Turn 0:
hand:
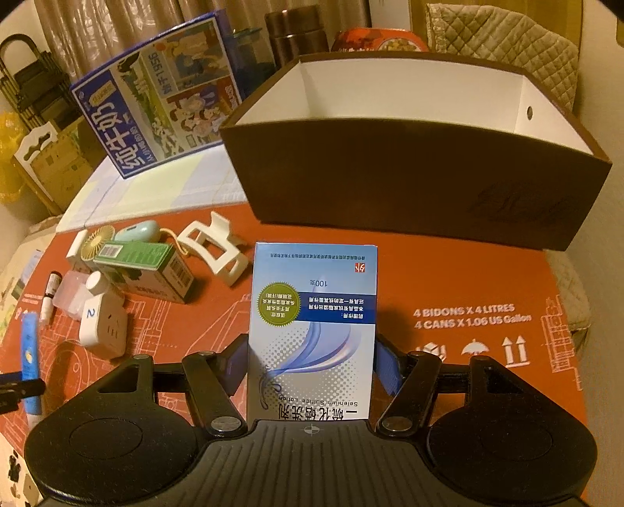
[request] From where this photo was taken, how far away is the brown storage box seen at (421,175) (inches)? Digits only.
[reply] 8
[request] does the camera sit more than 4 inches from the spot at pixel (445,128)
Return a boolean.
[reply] True
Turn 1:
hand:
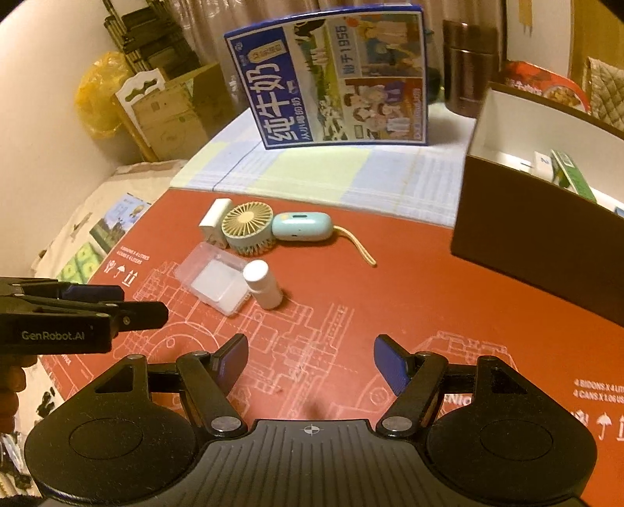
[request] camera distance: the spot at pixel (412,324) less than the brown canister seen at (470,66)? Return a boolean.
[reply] True
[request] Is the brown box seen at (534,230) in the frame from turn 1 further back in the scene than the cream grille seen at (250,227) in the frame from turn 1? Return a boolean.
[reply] False
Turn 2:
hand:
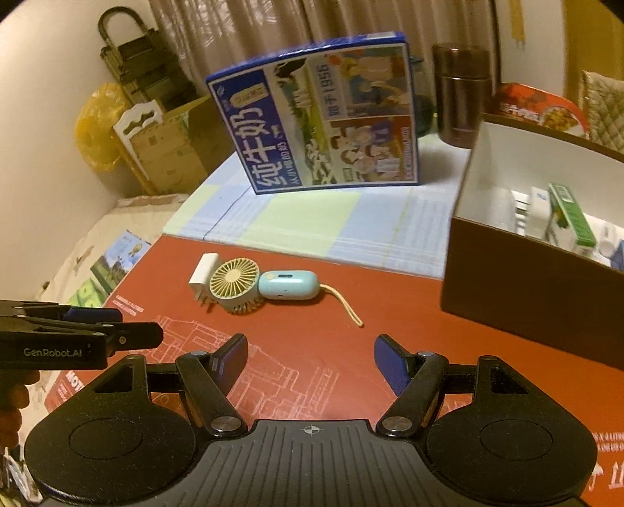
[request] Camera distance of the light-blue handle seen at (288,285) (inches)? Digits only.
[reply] 12
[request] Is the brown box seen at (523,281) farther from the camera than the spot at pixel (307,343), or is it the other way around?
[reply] spot at pixel (307,343)
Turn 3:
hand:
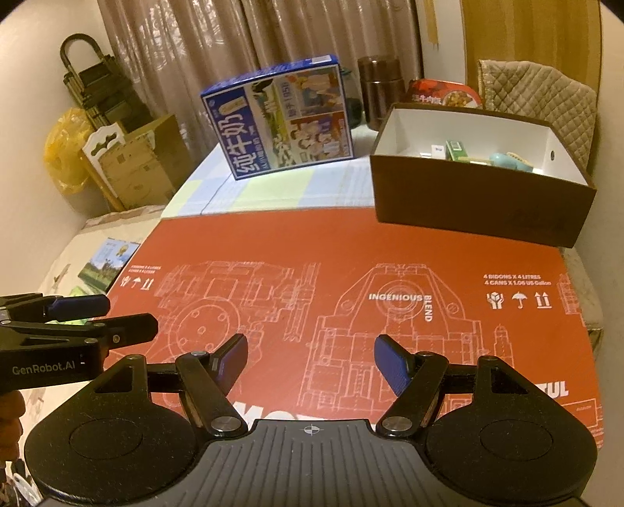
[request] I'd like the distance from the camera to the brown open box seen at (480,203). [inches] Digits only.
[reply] 14
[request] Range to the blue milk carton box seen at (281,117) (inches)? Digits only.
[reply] 21
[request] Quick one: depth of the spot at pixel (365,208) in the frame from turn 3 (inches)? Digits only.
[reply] 19
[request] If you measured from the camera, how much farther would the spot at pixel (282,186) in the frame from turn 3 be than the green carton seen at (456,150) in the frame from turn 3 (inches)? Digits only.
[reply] 5
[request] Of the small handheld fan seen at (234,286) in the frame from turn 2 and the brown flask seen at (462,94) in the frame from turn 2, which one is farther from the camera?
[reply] brown flask
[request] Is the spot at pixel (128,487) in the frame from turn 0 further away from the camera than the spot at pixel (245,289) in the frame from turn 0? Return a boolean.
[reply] False
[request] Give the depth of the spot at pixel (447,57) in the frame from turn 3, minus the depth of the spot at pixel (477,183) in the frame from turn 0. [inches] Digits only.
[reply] 20
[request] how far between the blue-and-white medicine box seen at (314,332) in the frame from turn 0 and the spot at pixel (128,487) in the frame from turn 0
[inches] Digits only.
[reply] 4
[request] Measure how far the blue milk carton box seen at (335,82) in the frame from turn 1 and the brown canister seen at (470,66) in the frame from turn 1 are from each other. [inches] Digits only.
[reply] 10
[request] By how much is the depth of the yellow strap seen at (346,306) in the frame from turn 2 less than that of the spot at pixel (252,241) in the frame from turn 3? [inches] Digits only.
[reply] 7
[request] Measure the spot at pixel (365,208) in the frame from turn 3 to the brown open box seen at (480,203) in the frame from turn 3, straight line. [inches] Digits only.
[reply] 8
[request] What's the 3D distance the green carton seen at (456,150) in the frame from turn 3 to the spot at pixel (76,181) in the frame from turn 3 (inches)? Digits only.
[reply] 69
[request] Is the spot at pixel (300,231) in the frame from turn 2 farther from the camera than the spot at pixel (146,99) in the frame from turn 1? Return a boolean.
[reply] False
